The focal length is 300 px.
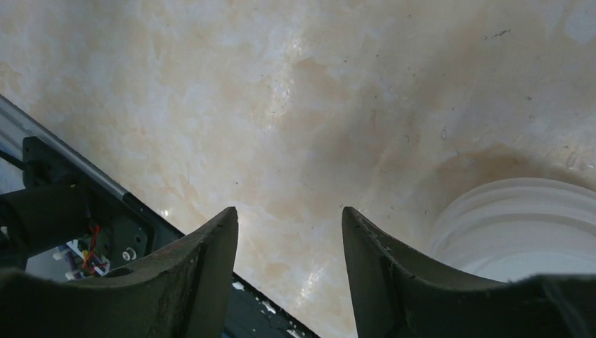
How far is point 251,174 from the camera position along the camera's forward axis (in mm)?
226

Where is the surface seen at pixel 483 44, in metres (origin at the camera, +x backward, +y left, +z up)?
(-0.146, -0.090, 0.062)

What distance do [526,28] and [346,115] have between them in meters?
0.094

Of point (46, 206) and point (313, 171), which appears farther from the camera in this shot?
point (46, 206)

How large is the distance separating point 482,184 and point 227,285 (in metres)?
0.139

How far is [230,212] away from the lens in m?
0.133

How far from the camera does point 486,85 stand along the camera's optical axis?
150mm

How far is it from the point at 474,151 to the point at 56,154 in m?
0.388

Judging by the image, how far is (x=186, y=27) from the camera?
21.8cm

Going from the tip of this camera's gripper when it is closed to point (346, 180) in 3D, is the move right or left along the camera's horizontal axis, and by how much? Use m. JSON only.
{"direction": "right", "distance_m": 0.035}

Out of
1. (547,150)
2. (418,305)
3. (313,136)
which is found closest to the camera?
(418,305)

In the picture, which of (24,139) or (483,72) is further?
(24,139)

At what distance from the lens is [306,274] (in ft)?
0.746

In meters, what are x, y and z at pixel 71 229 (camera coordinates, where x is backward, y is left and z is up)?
(-0.292, 0.220, -0.057)

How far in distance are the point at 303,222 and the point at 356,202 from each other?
1.69 inches

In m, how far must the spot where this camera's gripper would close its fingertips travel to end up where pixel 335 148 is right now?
0.062

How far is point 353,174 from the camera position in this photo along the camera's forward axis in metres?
0.192

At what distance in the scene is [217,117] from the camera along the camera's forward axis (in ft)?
0.742

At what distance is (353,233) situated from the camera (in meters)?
0.122

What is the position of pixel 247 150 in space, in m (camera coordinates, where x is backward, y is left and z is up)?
(-0.222, 0.037, 0.015)

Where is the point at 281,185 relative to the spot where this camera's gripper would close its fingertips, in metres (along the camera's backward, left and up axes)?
(-0.068, 0.008, 0.010)

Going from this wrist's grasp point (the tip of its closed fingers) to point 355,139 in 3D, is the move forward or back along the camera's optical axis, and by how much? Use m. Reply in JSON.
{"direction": "forward", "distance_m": 0.037}

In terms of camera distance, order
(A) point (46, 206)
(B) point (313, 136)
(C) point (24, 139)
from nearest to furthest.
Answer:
(B) point (313, 136) < (A) point (46, 206) < (C) point (24, 139)

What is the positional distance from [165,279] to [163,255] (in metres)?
0.021

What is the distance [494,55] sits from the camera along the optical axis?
0.146 m

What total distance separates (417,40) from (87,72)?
0.931ft

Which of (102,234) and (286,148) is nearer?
(286,148)
